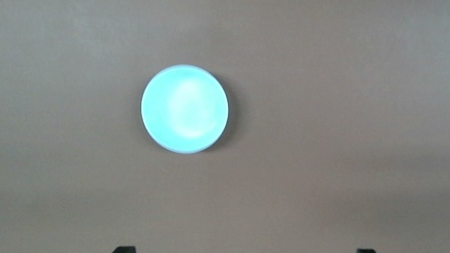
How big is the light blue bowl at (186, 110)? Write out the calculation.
Actual size ≈ 12.5 cm
Opposite edges: (185, 65), (185, 153)
Size in the image = 153 - 65 = 88 px
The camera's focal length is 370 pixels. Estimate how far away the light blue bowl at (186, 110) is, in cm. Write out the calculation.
Distance from the camera = focal length * actual size / size in the image = 370 * 12.5 / 88 = 52.6 cm
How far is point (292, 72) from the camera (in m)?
0.56
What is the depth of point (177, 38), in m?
0.55
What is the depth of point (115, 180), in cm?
57.0
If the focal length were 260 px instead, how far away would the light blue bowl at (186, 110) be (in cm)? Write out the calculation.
Distance from the camera = focal length * actual size / size in the image = 260 * 12.5 / 88 = 36.9 cm
